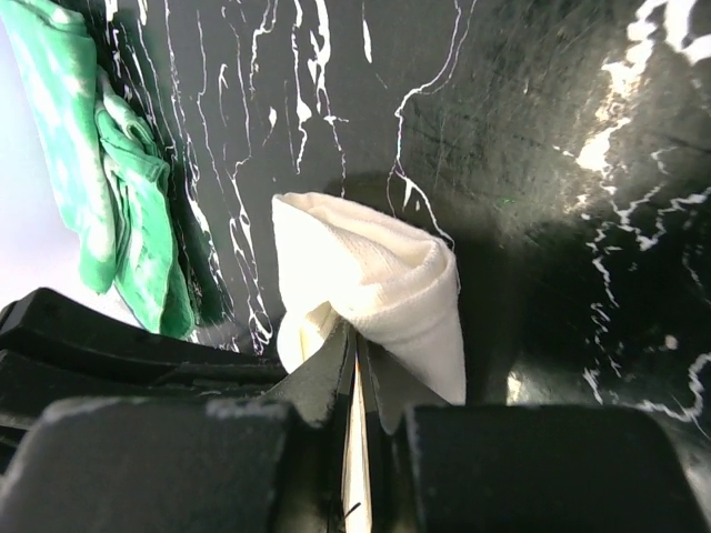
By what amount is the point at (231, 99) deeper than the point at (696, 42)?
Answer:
4.6 inches
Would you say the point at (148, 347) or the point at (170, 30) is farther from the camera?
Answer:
the point at (170, 30)
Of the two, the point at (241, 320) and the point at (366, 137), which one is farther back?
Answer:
the point at (241, 320)
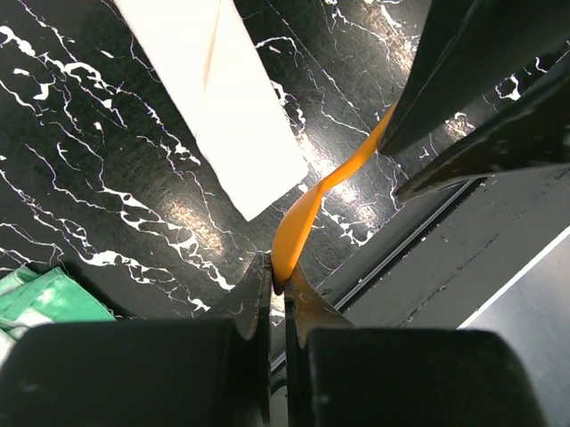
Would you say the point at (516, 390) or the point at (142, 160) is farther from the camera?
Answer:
the point at (142, 160)
